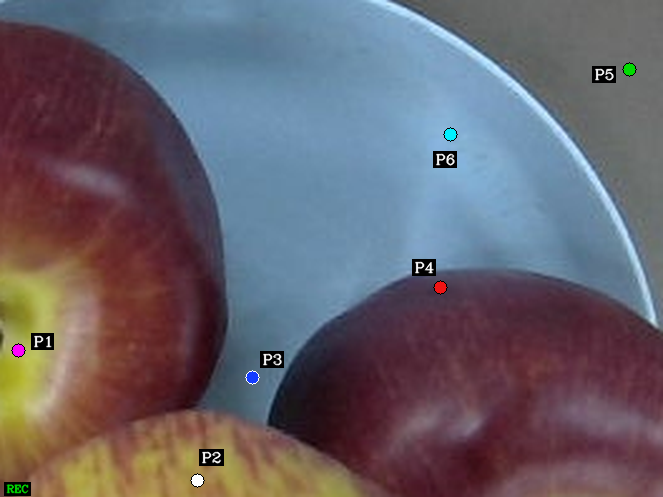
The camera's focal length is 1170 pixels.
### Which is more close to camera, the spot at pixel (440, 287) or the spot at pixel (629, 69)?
the spot at pixel (440, 287)

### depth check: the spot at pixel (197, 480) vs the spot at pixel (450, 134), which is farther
the spot at pixel (450, 134)

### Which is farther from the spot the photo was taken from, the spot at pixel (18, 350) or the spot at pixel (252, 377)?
the spot at pixel (252, 377)

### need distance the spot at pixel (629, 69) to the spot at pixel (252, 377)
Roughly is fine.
9 centimetres

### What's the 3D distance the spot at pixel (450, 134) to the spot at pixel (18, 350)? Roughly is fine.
10 centimetres

